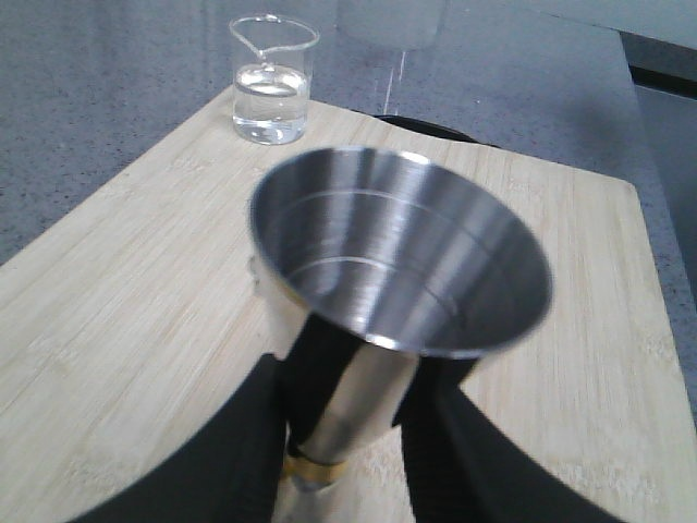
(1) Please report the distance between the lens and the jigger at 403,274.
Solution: 11.1 centimetres.
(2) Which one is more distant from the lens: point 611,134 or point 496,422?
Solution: Point 611,134.
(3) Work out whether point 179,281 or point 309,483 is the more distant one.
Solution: Point 179,281.
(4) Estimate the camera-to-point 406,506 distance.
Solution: 16.8 centimetres.
